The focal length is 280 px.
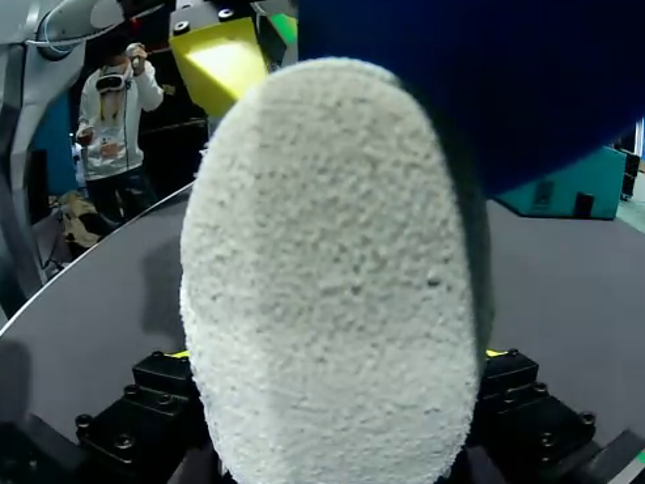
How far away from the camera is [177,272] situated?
235 millimetres

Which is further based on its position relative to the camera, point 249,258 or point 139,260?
point 139,260

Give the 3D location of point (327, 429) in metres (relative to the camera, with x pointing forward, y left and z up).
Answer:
(0.044, -0.001, -0.035)

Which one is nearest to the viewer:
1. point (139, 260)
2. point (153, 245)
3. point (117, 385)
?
point (117, 385)

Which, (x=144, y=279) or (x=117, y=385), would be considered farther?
(x=144, y=279)

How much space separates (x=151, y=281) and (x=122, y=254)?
0.343 feet

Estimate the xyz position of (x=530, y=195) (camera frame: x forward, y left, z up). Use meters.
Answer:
(0.323, -0.307, 0.069)

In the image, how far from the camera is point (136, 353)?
0.461 feet

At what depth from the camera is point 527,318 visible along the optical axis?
154 mm

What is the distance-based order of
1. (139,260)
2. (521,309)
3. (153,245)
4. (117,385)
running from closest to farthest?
1. (117,385)
2. (521,309)
3. (139,260)
4. (153,245)

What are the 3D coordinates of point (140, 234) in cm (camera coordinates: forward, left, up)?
(33.0, 25.6, 1.0)

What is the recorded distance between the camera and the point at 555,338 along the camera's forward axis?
13.0cm

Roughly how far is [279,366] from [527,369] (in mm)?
71

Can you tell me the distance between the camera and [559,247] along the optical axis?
0.798ft

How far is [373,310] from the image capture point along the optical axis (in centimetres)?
4.5

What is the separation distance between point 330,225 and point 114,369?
0.178 metres

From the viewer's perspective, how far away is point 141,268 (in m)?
0.243

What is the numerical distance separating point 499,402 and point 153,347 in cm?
18.6

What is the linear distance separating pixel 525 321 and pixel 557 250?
0.164 metres

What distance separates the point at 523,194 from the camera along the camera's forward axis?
33.4 centimetres

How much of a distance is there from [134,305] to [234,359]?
200 millimetres

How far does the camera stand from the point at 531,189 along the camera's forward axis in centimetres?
31.9

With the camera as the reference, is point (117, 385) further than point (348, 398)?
Yes
